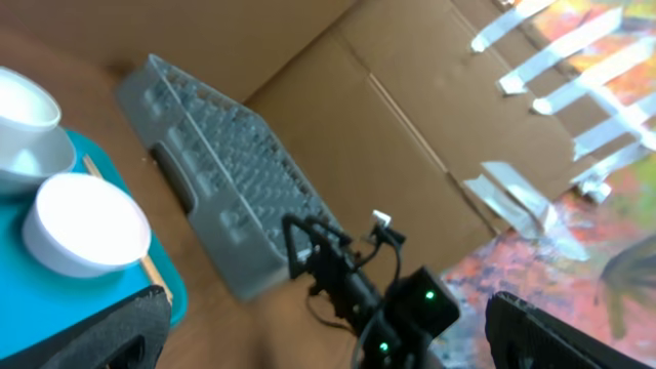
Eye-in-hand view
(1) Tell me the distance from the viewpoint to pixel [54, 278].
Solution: about 32.2 centimeters
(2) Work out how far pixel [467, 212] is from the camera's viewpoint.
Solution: about 92.2 centimeters
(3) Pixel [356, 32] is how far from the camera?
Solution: about 100.1 centimeters
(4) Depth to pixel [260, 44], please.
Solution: about 90.0 centimeters
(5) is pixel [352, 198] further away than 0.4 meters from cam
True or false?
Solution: true
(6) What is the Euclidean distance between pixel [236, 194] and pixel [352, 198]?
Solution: about 50.1 centimeters
